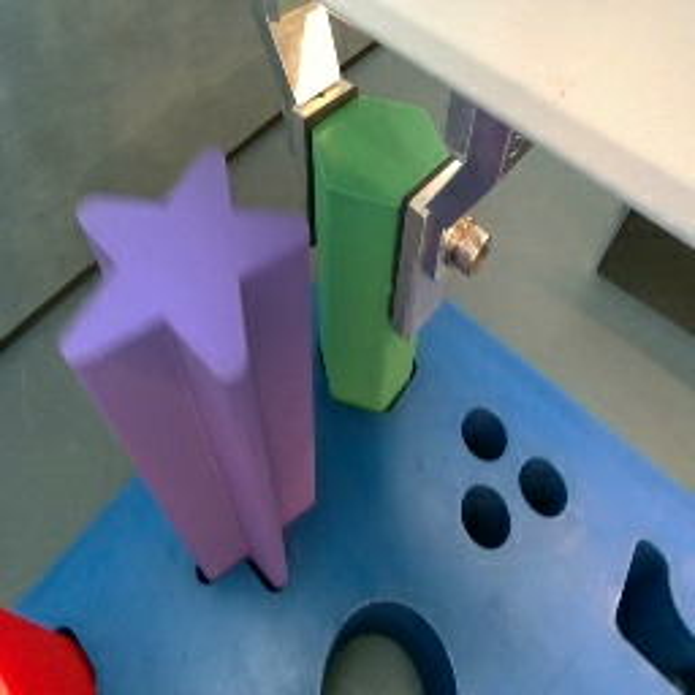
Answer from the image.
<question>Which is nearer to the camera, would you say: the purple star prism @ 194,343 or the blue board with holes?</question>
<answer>the purple star prism</answer>
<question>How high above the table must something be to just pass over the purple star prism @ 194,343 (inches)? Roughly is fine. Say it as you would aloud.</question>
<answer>six inches</answer>
